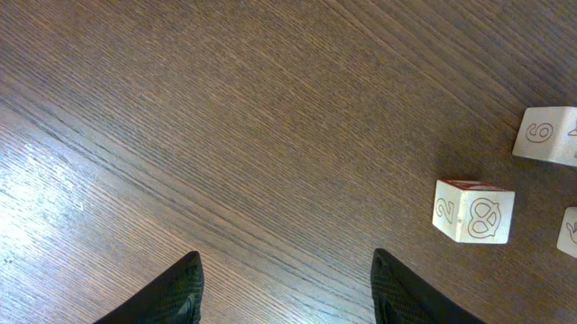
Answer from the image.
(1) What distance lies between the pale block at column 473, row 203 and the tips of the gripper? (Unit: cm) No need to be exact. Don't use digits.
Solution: twelve centimetres
